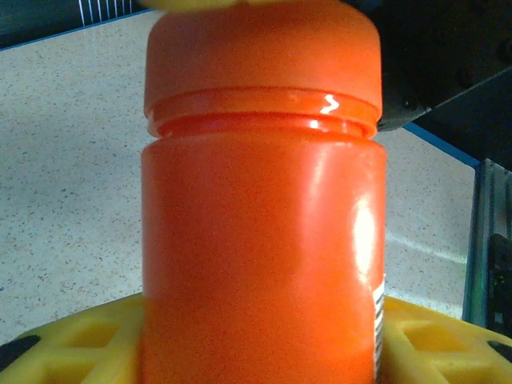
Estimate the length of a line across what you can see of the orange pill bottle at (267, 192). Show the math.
Real size ≈ 4.6 cm
Endpoints: (142, 192), (386, 192)
Size in pixels = 386 − 142 = 244 px
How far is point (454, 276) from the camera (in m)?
0.403
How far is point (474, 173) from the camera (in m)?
0.576
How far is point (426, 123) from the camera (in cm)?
63.5
